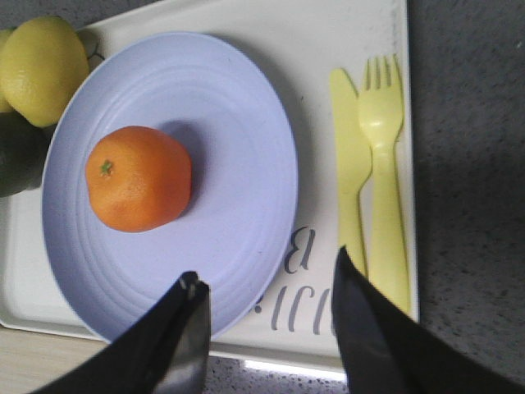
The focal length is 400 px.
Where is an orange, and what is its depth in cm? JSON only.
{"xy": [139, 178], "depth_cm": 24.8}
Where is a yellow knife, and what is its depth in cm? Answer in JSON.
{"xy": [349, 173], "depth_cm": 25.2}
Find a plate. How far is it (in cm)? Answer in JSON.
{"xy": [238, 164], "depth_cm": 29.0}
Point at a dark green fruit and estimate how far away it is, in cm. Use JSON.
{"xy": [19, 156], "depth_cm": 33.3}
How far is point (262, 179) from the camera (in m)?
0.280
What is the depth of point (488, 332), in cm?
21.7
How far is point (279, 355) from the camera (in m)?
0.256
